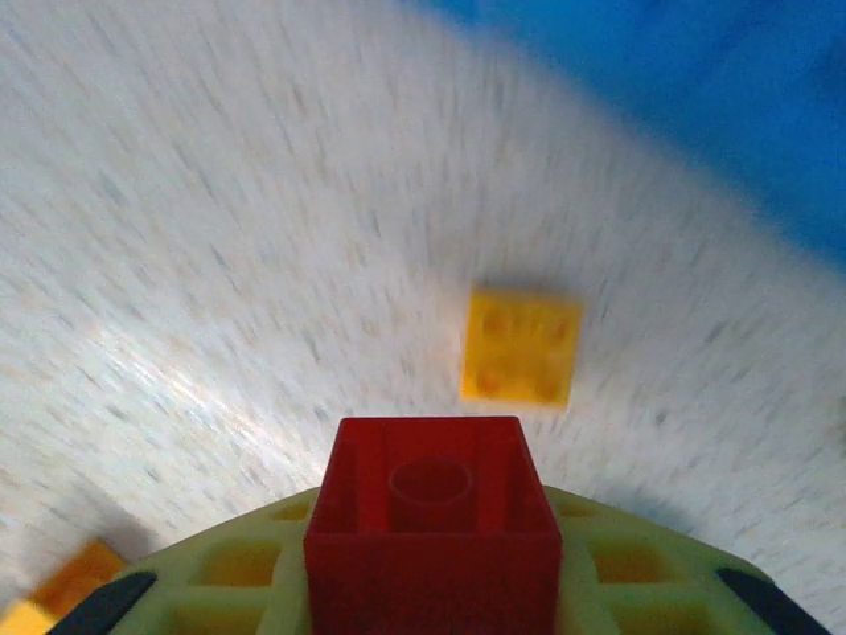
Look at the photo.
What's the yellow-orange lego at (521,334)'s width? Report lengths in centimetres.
Roughly 3.0 cm.
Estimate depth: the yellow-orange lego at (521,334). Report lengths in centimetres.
Roughly 14.4 cm.
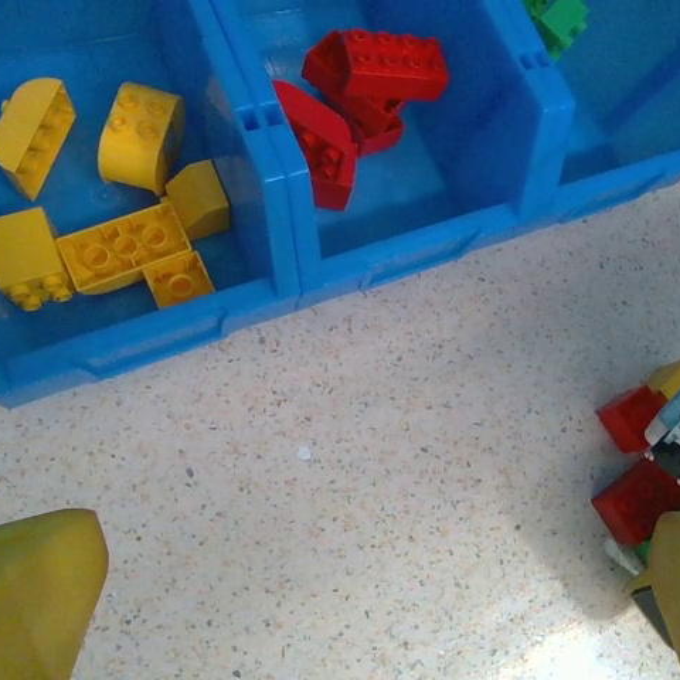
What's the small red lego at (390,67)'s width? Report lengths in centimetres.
Roughly 3.6 cm.
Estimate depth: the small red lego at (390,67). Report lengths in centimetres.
Roughly 31.9 cm.
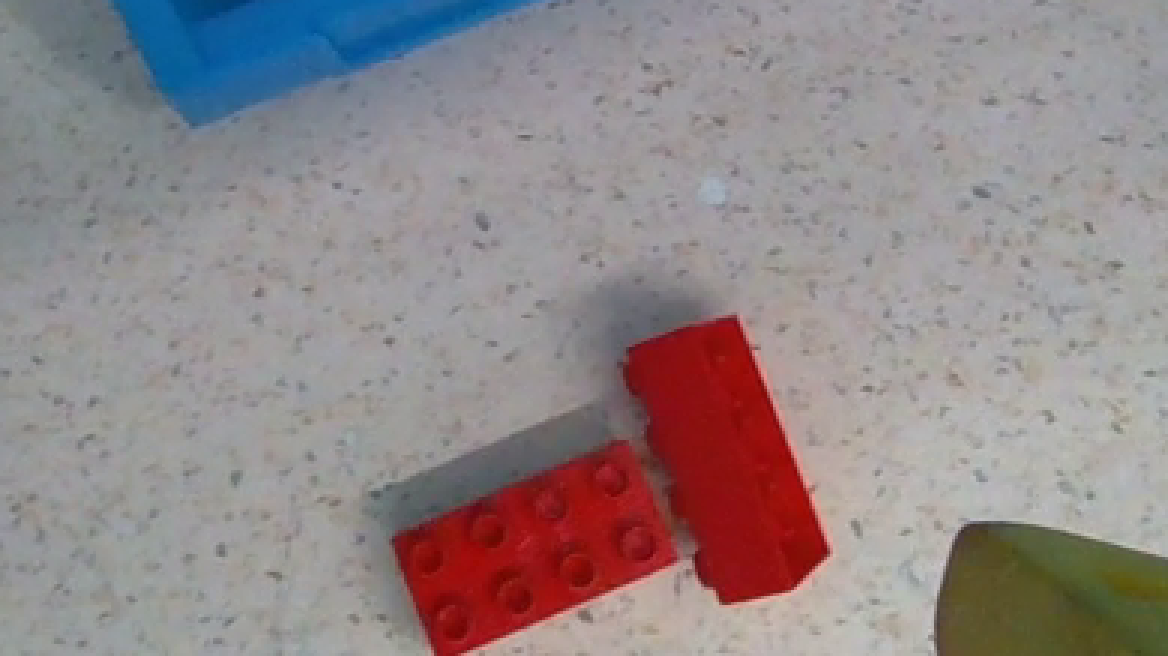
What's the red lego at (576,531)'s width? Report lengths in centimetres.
Roughly 3.1 cm.
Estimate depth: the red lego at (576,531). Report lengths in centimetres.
Roughly 28.3 cm.
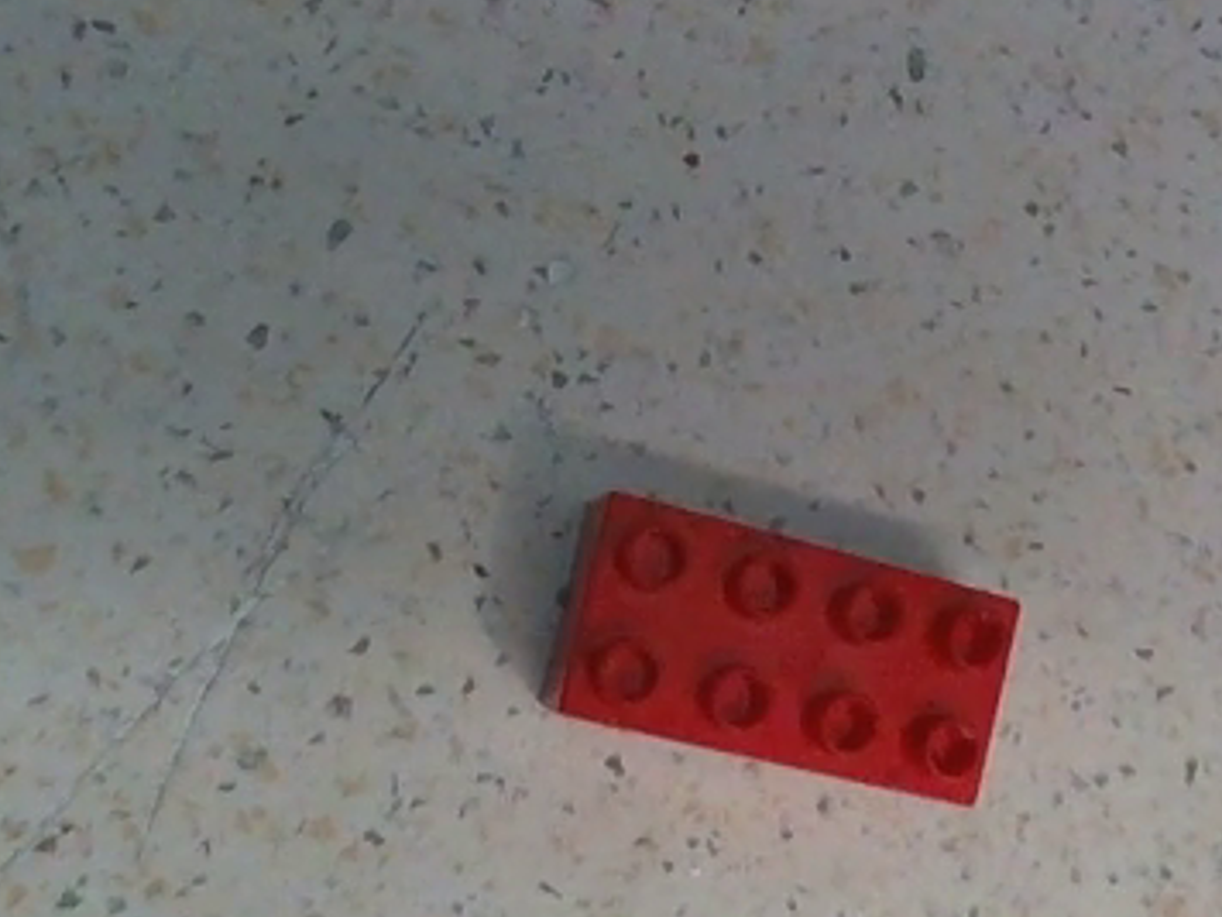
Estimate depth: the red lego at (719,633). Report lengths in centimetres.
Roughly 18.6 cm.
